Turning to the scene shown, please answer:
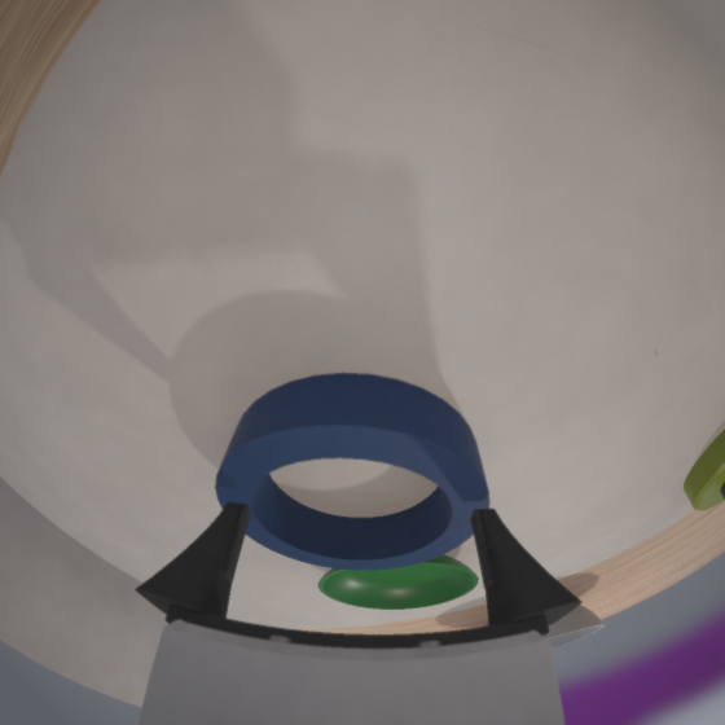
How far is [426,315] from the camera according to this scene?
9.7 cm

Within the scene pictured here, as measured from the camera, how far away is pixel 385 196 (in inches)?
3.09

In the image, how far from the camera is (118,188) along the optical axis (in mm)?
75

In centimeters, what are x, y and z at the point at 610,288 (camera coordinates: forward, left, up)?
(8.7, -7.9, 2.4)

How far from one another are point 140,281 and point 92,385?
0.067m

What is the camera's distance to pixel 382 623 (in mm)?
299

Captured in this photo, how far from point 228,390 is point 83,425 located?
104 millimetres

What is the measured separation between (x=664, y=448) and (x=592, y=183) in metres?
0.152

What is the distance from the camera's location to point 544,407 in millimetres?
115

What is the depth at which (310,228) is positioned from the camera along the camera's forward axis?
0.276 feet

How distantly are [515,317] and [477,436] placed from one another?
0.051m

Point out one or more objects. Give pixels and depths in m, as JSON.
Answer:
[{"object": "bowl", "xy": [400, 584], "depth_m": 0.206}]

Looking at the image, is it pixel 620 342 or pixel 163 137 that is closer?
pixel 163 137

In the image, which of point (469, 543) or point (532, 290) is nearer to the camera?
point (532, 290)

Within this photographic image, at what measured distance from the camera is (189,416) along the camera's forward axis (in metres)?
0.125

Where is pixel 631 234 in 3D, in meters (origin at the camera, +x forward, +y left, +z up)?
(0.077, -0.082, 0.039)

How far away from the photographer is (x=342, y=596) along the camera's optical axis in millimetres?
195

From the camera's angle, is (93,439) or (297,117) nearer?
(297,117)
